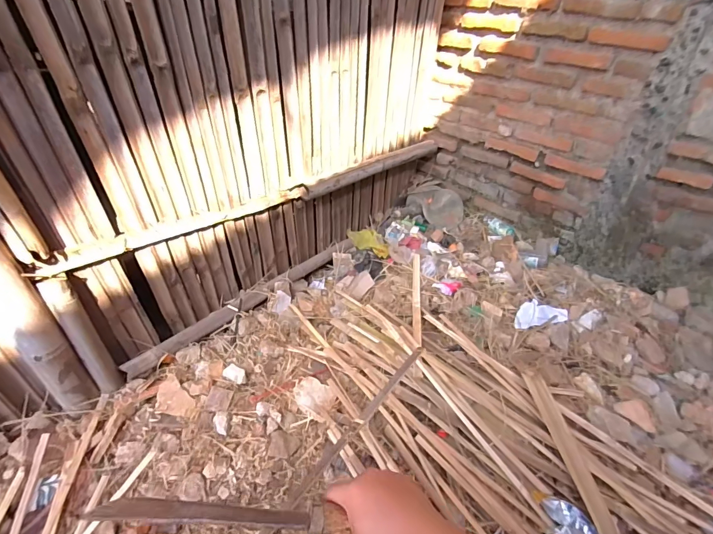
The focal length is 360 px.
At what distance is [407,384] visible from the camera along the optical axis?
0.940m

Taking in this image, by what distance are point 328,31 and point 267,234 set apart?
59.8 centimetres

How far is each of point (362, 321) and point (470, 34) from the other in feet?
3.749

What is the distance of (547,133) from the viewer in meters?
1.304

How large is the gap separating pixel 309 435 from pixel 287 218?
0.635 meters

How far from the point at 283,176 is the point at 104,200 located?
459mm

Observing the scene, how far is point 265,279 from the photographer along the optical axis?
116.6cm

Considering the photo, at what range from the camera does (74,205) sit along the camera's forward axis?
0.727 m

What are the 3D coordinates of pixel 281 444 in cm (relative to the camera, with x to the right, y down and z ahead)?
(-17.4, 41.4, 85.7)

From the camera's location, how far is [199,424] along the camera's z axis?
2.788 feet

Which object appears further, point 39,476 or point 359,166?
point 359,166

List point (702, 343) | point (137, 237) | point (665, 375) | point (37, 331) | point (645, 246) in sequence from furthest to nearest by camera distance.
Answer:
point (645, 246) → point (702, 343) → point (665, 375) → point (137, 237) → point (37, 331)

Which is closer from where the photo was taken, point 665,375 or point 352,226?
point 665,375

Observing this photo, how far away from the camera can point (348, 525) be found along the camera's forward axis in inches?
15.14

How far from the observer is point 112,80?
2.285ft

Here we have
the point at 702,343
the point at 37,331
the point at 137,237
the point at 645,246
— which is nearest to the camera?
the point at 37,331

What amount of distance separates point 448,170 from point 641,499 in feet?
4.227

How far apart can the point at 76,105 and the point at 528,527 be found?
3.864 ft

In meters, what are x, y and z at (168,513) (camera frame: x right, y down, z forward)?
(-0.187, 0.247, 0.369)

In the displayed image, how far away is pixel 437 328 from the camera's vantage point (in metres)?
1.115

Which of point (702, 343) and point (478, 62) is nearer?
point (702, 343)

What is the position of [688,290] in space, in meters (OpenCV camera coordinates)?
(1.114, 0.078, 1.209)

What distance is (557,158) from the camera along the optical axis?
1.308 m
